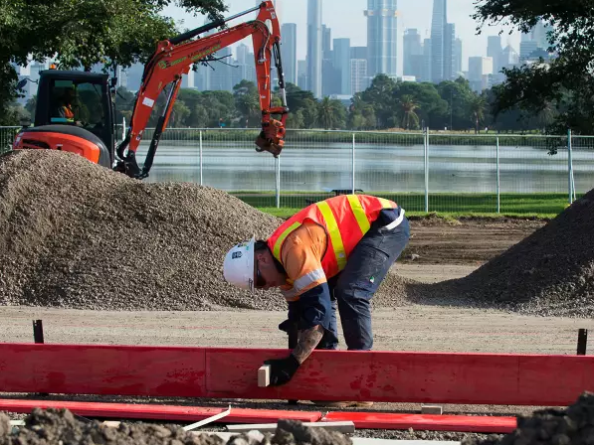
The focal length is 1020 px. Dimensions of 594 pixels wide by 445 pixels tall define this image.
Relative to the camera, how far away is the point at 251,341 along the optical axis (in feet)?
29.9

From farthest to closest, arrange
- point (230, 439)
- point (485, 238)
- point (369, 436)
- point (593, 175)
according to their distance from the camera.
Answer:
1. point (593, 175)
2. point (485, 238)
3. point (369, 436)
4. point (230, 439)

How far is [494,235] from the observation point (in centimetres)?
1873

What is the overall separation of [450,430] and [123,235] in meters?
6.38

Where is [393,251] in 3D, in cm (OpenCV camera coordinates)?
(63, 19, 665)

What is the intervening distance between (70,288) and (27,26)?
1321 centimetres

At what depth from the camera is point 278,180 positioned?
887 inches

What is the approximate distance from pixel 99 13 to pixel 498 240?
10.9 meters

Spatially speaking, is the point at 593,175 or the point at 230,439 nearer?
the point at 230,439

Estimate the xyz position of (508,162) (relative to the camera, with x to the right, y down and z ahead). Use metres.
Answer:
(5.88, -1.67, 28.11)

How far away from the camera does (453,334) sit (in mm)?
9660

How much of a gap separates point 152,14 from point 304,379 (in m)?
21.6

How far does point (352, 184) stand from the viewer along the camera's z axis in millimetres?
23444

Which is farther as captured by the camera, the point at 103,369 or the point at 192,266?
the point at 192,266

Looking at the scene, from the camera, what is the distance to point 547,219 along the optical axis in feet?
72.1

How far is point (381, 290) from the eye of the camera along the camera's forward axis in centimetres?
1163

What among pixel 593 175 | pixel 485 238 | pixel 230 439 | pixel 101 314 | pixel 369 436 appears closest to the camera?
pixel 230 439

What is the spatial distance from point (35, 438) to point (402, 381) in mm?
2700

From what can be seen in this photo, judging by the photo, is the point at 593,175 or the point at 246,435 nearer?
the point at 246,435

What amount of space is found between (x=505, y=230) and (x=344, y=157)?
19.3 meters

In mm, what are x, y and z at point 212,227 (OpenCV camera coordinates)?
(-974, 64, 11764)

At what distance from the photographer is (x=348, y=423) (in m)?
5.78

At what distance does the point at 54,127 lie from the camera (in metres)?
15.5
